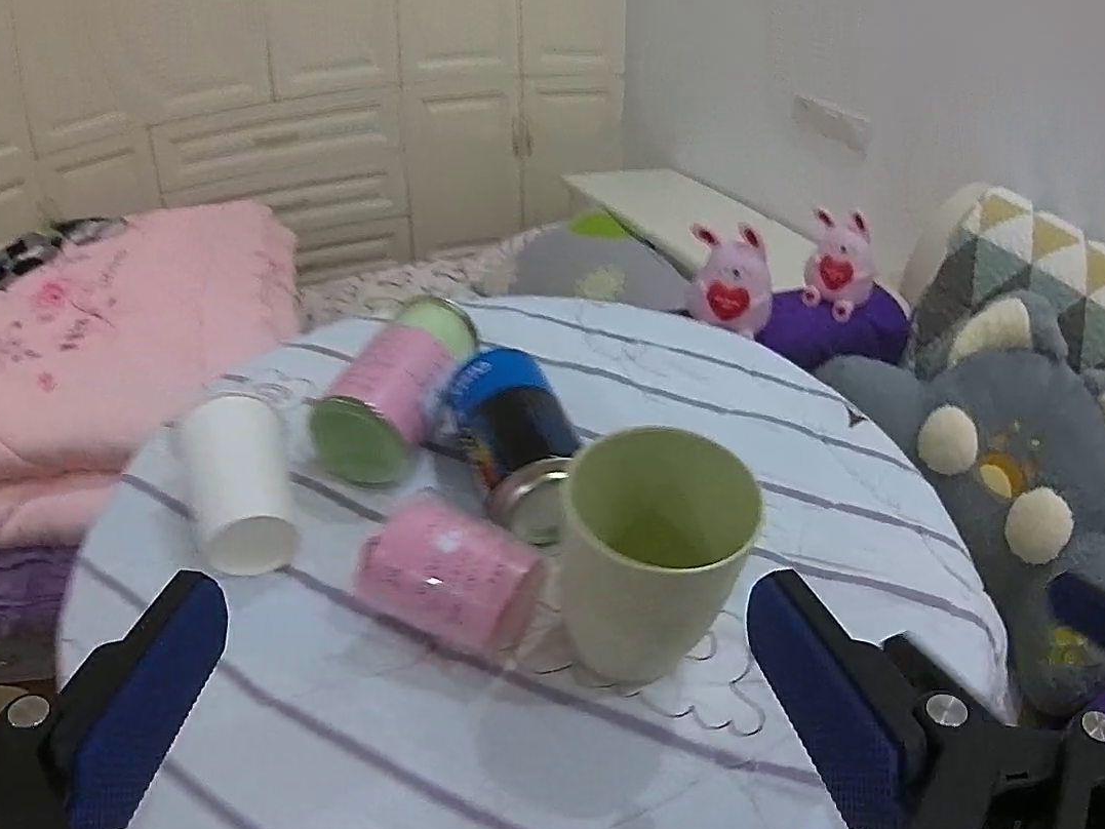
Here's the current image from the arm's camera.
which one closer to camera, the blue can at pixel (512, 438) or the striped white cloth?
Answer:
striped white cloth
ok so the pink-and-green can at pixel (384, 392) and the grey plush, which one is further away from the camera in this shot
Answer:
grey plush
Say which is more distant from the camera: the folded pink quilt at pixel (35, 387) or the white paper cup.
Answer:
folded pink quilt
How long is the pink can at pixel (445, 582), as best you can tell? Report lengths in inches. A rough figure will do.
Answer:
3
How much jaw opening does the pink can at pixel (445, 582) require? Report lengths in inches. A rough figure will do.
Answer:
2
